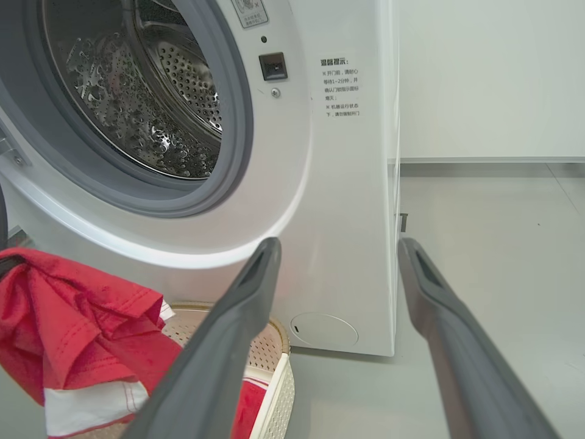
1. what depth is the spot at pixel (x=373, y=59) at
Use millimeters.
199 mm
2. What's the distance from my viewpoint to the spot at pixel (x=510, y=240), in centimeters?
59.8 cm
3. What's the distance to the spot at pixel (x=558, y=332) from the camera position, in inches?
16.7 in
